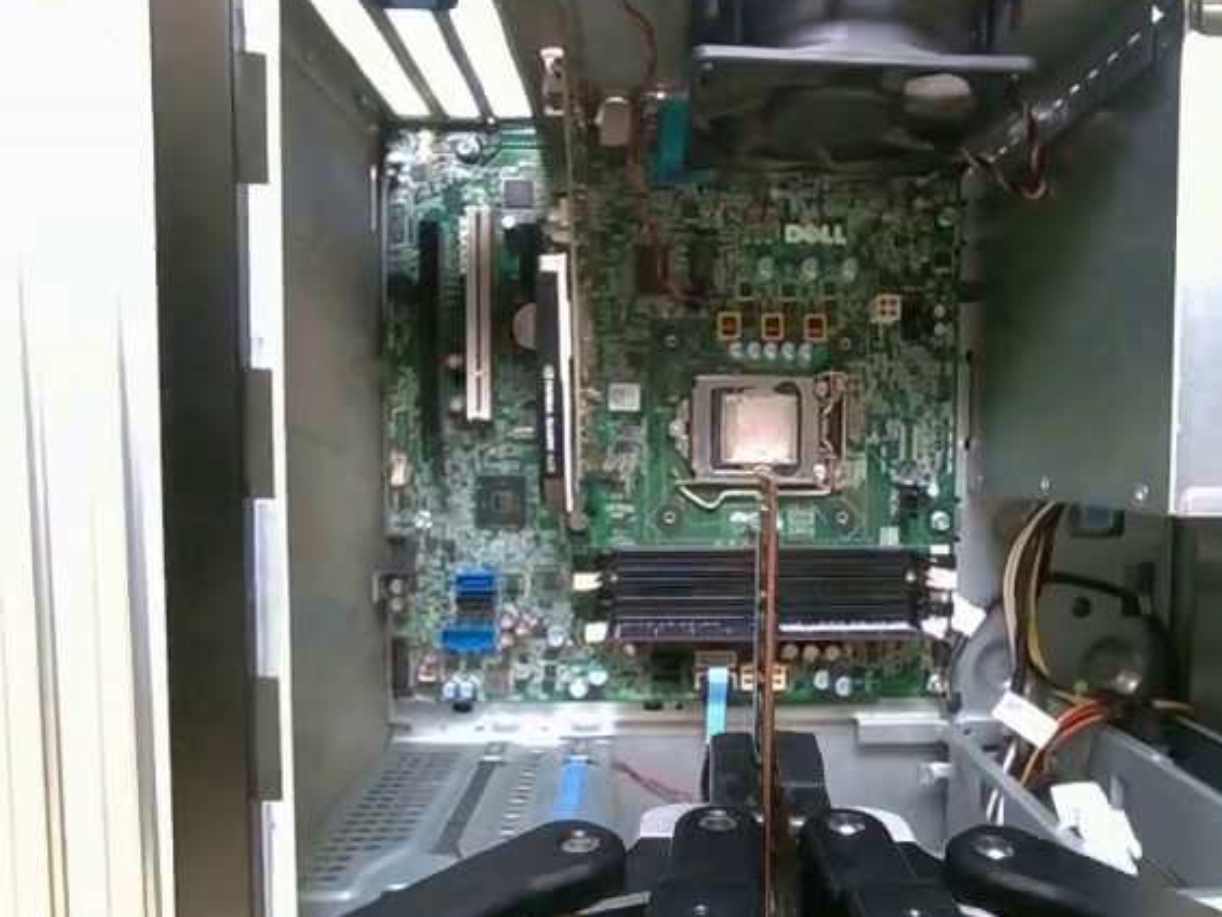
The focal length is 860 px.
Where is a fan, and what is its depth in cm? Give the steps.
Pixel: (838, 72)
Opposite edges: (693, 73), (1019, 73)
Apparent size = 1019 − 693 = 326 px
Actual size ≈ 8.8 cm
Distance from the camera = focal length × actual size ÷ apparent size = 860 × 8.8 ÷ 326 = 23.2 cm
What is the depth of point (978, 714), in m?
0.391
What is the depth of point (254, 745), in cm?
21.5
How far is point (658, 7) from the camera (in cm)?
24.1
